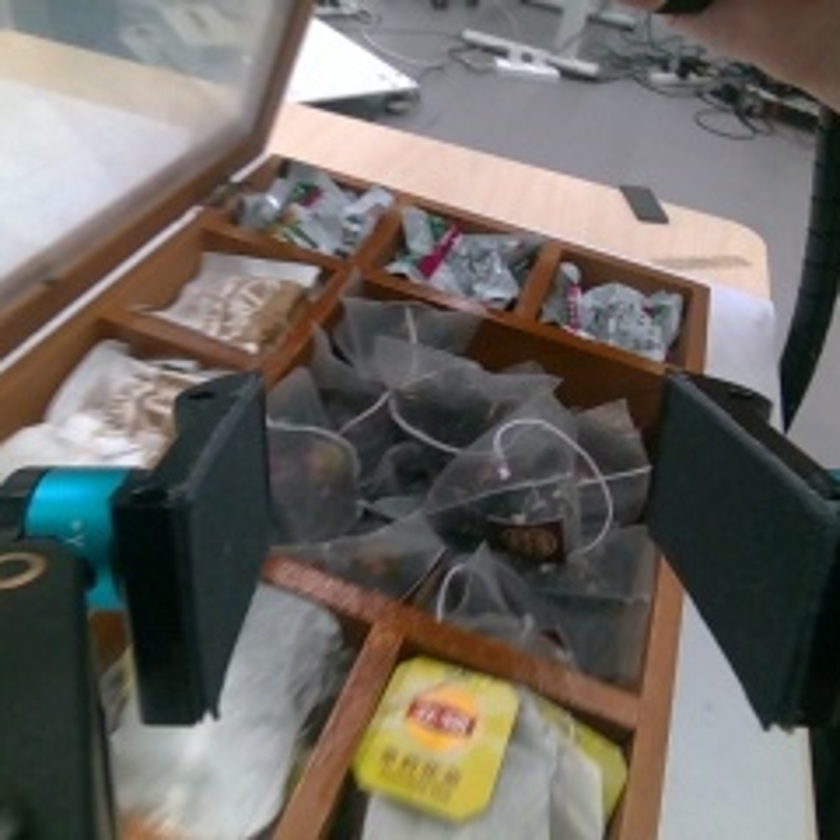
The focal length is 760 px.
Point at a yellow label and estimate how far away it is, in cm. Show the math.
Position in the image: (435, 743)
Edges: (377, 717), (503, 759)
Span in pixels = sqrt((503 - 377)**2 + (759 - 717)**2) = 133 px
True span ~ 2.7 cm
Depth = focal length * true span / span in pixels = 760 * 2.7 / 133 = 15.4 cm
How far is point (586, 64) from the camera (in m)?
2.51
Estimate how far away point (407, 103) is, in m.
2.20
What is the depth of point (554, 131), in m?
2.18
